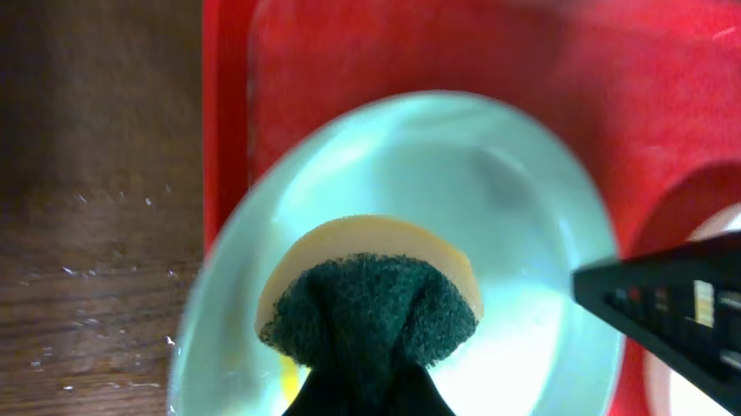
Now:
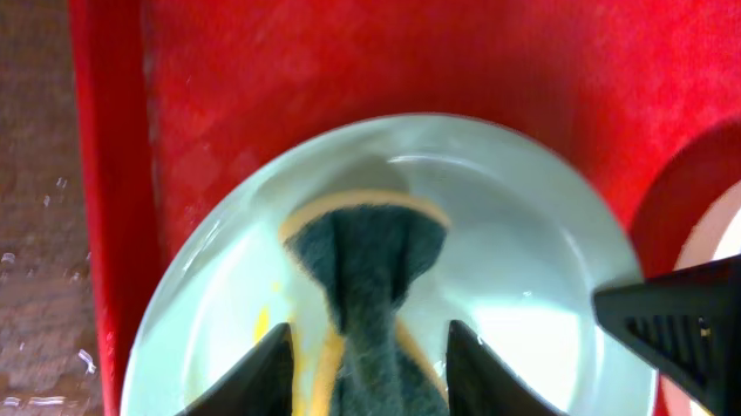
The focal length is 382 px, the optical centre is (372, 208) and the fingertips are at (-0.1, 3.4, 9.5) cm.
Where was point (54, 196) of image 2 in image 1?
[160, 198]
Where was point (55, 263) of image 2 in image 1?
[157, 259]
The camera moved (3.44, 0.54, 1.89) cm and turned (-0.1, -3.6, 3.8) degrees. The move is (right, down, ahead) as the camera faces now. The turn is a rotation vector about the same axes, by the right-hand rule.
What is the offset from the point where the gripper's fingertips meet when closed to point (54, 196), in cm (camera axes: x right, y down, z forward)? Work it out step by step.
In image 1: (160, 198)
Lens distortion: small
Without the rotation = (160, 198) rotated by (0.1, 3.6, -3.8) degrees = (190, 211)
Shift in x = 190 - 54 = 136 px
Pixels from centre = 190 - 372 = -182 px
Depth = (focal length * move right - pixels from centre * move ahead) / shift = (382 * 3.44 - (-182) * 1.89) / 136 = (1314.08 - (-343.98)) / 136 = 1658.06 / 136 = 12.2 cm
Right of the camera = (x - centre x) * depth / focal length = (54 - 372) * 12.2 / 382 = -10.2 cm
Down from the camera = (y - centre y) * depth / focal length = (196 - 208) * 12.2 / 382 = -0.4 cm
From the fingertips = (right, down, depth) - fingertips = (-10.2, -0.4, 12.2) - (-0.1, 3.4, 9.5) = (-10.1, -3.8, 2.7) cm
Between the fingers? no
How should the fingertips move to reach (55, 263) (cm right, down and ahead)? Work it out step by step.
In image 1: (157, 259)
Lens distortion: small
Without the rotation = (157, 259) rotated by (0.1, 3.6, -3.8) degrees = (191, 270)
Shift in x = 191 - 55 = 136 px
Pixels from centre = 191 - 372 = -181 px
Depth = (focal length * move right - pixels from centre * move ahead) / shift = (382 * 3.44 - (-181) * 1.89) / 136 = (1314.08 - (-342.09)) / 136 = 1656.17 / 136 = 12.2 cm
Right of the camera ≈ -10.3 cm
Down from the camera ≈ 1.7 cm
From the fingertips = (right, down, depth) - fingertips = (-10.3, 1.7, 12.2) - (-0.1, 3.4, 9.5) = (-10.2, -1.7, 2.7) cm
Between the fingers? no
